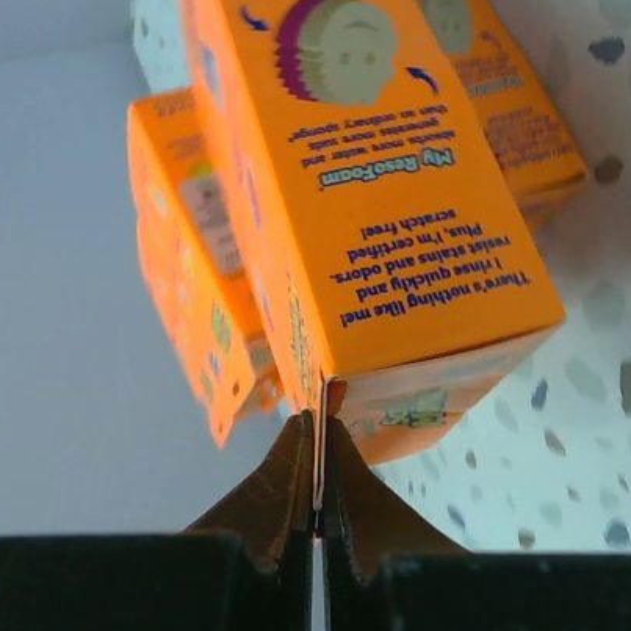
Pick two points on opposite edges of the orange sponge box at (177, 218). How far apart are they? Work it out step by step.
Actual size ≈ 16.9 cm
Edges: (141, 100), (238, 415)
Size in the image = √((238 − 141)² + (415 − 100)²) = 330 px
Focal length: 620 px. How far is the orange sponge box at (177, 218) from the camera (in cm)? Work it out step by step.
Distance from the camera = focal length × actual size ÷ size in the image = 620 × 16.9 ÷ 330 = 31.8 cm
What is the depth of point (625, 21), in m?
0.155
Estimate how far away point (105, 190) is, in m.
0.621
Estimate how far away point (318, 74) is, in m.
0.112
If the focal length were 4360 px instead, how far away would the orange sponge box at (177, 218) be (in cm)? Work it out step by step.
Distance from the camera = focal length × actual size ÷ size in the image = 4360 × 16.9 ÷ 330 = 223.3 cm
